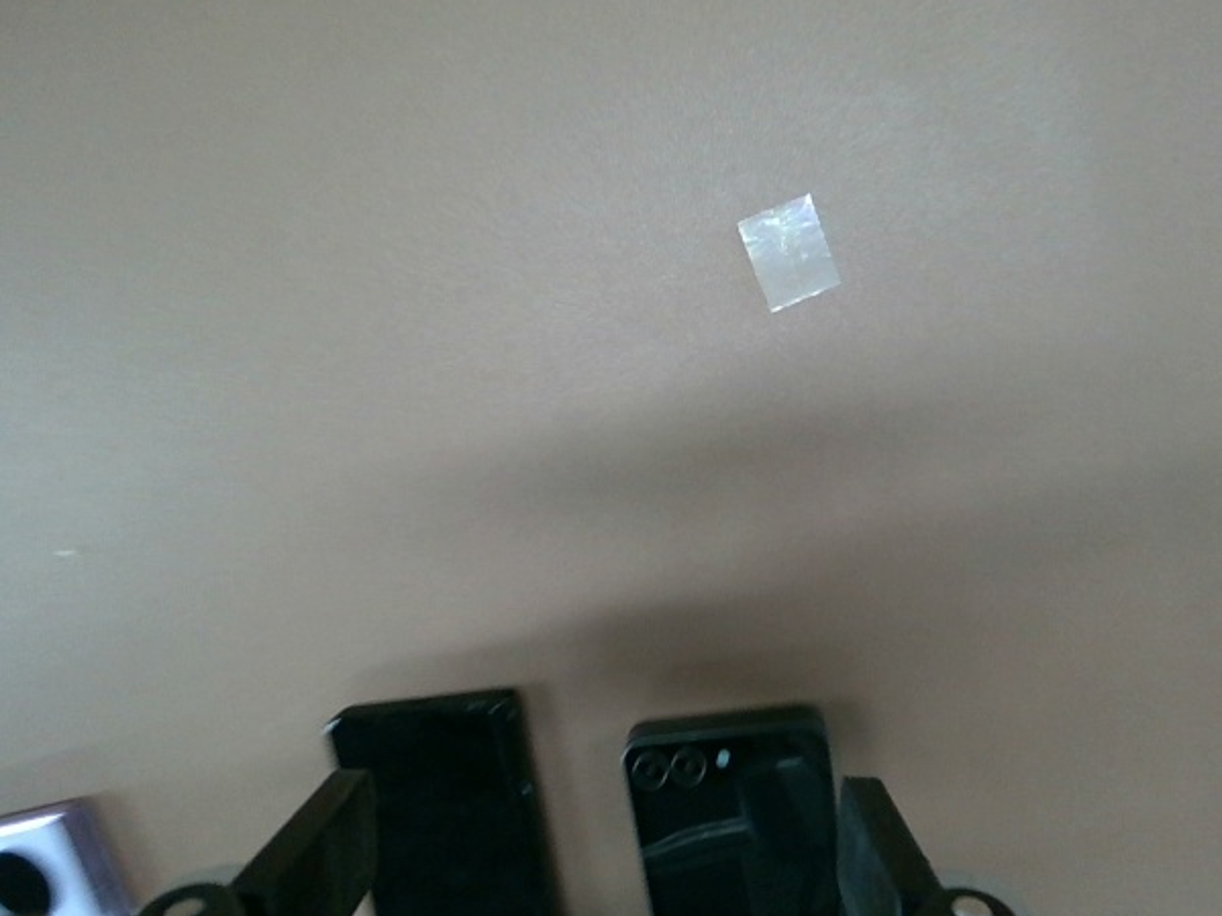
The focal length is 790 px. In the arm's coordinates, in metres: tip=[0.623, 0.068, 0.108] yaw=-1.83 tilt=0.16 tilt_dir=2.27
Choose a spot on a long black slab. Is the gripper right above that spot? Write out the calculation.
Long black slab: pixel (457, 833)
Going straight down, the gripper lands at: (660, 601)
Offset right in the picture ≈ -0.075 m
Offset up in the picture ≈ -0.086 m
Picture right, in the arm's axes = (cos(yaw), sin(yaw)) = (cos(-1.83), sin(-1.83)) = (-0.256, -0.967)
Picture up, in the arm's axes = (-sin(yaw), cos(yaw)) = (0.967, -0.256)
Move = offset right · picture right + offset up · picture up = -0.075 · (-0.256, -0.967) + (-0.086) · (0.967, -0.256) = (-0.064, 0.095) m
New position = tip + move = (0.623, 0.068) + (-0.064, 0.095) = (0.559, 0.163) m
Length of the move = √((-0.064)² + 0.095²) = 0.115 m
Lined up (within 0.02 m)? 0.115 ≥ 0.02, so no
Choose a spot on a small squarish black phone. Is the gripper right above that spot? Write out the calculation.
Small squarish black phone: pixel (737, 849)
Going straight down, the gripper lands at: (660, 601)
Offset right in the picture ≈ 0.027 m
Offset up in the picture ≈ -0.087 m
Picture right, in the arm's axes = (cos(yaw), sin(yaw)) = (cos(-1.83), sin(-1.83)) = (-0.256, -0.967)
Picture up, in the arm's axes = (-sin(yaw), cos(yaw)) = (0.967, -0.256)
Move = offset right · picture right + offset up · picture up = 0.027 · (-0.256, -0.967) + (-0.087) · (0.967, -0.256) = (-0.091, -0.004) m
New position = tip + move = (0.623, 0.068) + (-0.091, -0.004) = (0.532, 0.064) m
Length of the move = √((-0.091)² + (-0.004)²) = 0.091 m
Lined up (within 0.02 m)? 0.091 ≥ 0.02, so no
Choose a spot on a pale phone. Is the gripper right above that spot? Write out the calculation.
Pale phone: pixel (52, 863)
Going straight down, the gripper lands at: (660, 601)
Offset right in the picture ≈ -0.235 m
Offset up in the picture ≈ -0.104 m
Picture right, in the arm's axes = (cos(yaw), sin(yaw)) = (cos(-1.83), sin(-1.83)) = (-0.256, -0.967)
Picture up, in the arm's axes = (-sin(yaw), cos(yaw)) = (0.967, -0.256)
Move = offset right · picture right + offset up · picture up = -0.235 · (-0.256, -0.967) + (-0.104) · (0.967, -0.256) = (-0.040, 0.254) m
New position = tip + move = (0.623, 0.068) + (-0.040, 0.254) = (0.583, 0.322) m
Length of the move = √((-0.040)² + 0.254²) = 0.257 m
Lined up (within 0.02 m)? 0.257 ≥ 0.02, so no
